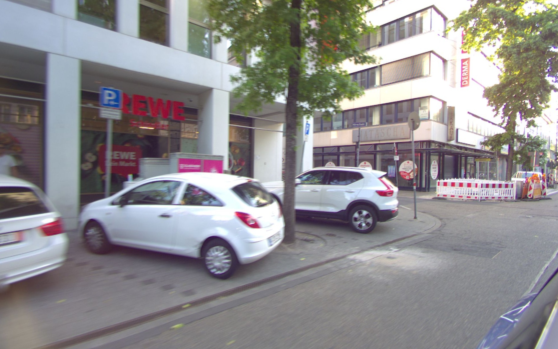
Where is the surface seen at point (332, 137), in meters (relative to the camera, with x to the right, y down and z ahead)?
(4.96, -3.33, 27.14)

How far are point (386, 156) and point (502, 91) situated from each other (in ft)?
41.2

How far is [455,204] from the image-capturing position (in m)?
13.7

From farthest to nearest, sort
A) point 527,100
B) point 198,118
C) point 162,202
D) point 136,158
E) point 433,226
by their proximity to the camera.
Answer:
point 527,100 > point 136,158 > point 198,118 > point 433,226 > point 162,202

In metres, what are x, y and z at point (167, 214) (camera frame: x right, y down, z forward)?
(-1.76, 0.61, 4.59)

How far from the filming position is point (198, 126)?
9.66m

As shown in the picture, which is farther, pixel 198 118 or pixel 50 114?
pixel 198 118

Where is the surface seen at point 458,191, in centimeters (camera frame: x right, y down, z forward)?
(1173, 104, 1934)

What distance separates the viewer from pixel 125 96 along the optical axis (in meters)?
7.79

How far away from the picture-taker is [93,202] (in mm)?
5255

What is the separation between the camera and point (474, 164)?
92.2 feet

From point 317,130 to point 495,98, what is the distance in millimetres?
13997

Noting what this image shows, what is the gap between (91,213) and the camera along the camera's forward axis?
5162mm

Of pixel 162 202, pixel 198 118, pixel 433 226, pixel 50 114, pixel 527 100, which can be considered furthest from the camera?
pixel 527 100

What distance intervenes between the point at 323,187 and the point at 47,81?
6.91 metres

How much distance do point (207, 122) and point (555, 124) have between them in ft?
265

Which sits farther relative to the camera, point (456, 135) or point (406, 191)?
point (456, 135)

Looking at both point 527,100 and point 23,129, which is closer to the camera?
point 23,129

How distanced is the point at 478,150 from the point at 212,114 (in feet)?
81.8

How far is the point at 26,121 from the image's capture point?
881cm

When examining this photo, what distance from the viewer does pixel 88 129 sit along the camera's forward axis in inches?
387

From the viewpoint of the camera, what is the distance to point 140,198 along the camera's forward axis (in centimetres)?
542

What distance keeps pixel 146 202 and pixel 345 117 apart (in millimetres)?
24068
